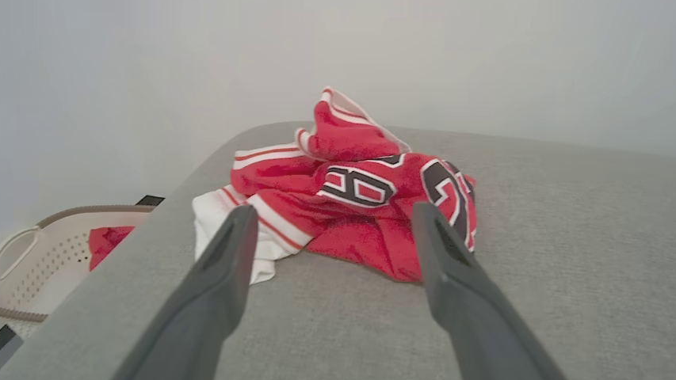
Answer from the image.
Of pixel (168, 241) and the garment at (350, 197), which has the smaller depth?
The garment at (350, 197).
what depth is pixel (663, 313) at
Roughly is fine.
Roughly 10 inches.
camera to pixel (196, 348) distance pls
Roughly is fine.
Roughly 3 inches.
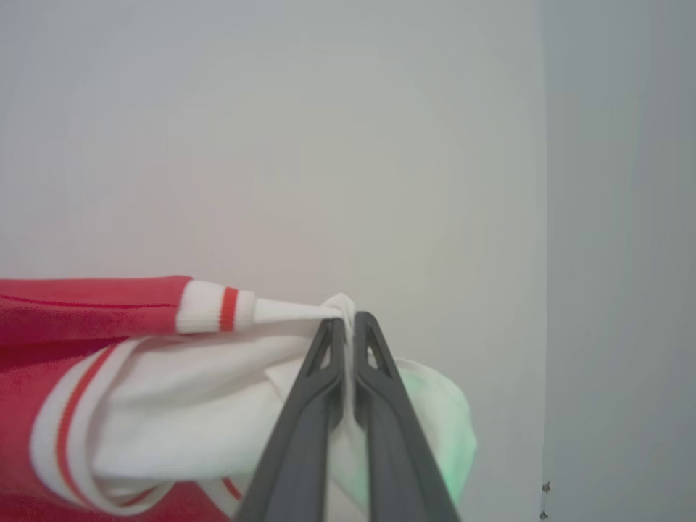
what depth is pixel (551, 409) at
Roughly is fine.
Roughly 13 inches.
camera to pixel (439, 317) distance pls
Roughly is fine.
Roughly 12 inches.
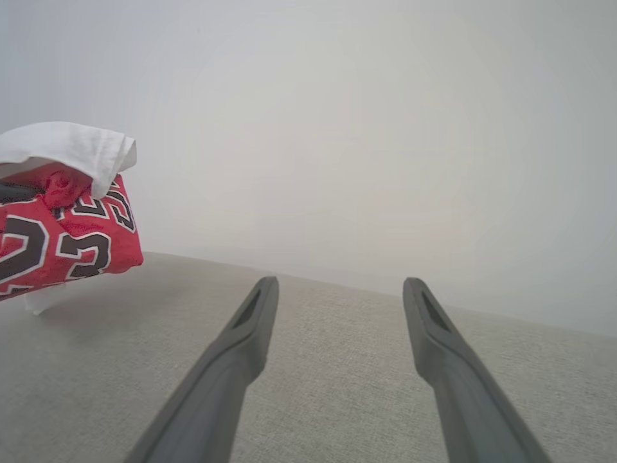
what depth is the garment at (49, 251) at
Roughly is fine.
Roughly 11 inches.
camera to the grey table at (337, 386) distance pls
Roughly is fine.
Roughly 10 inches.
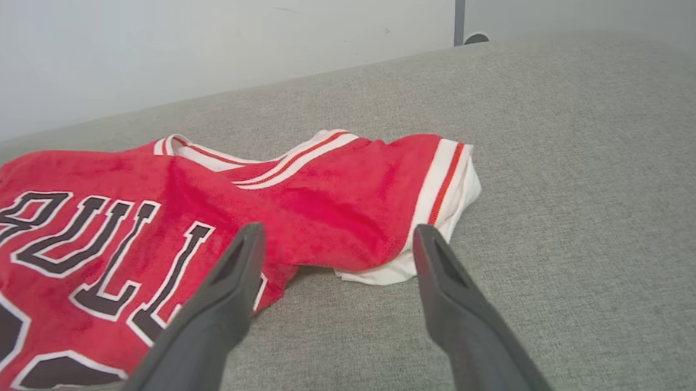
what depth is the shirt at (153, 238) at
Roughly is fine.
Roughly 8 inches.
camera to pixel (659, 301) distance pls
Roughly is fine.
Roughly 7 inches.
